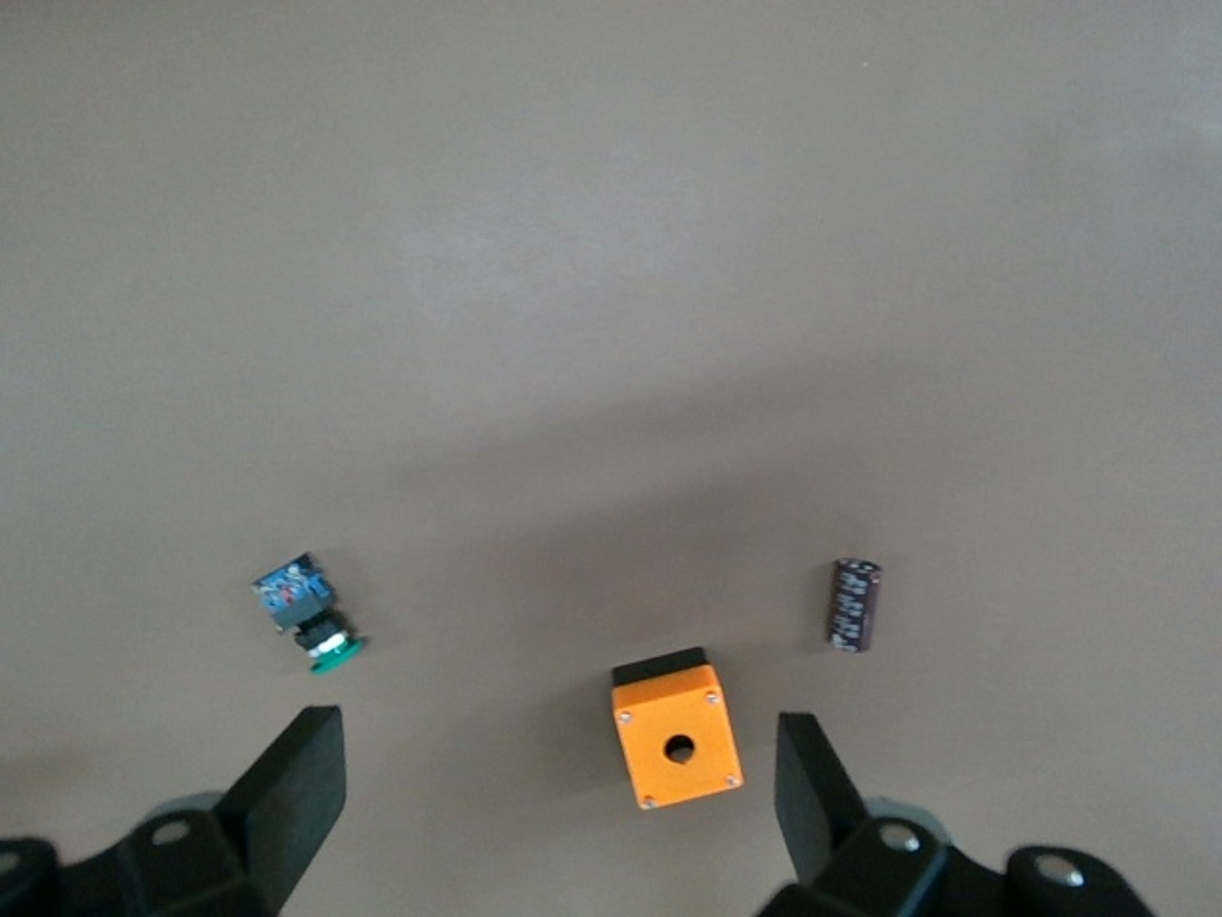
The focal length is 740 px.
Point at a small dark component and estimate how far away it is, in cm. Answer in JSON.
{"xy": [854, 581], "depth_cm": 52.3}
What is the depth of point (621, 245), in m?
0.49
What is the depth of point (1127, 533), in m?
0.55
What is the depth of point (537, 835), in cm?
57.3
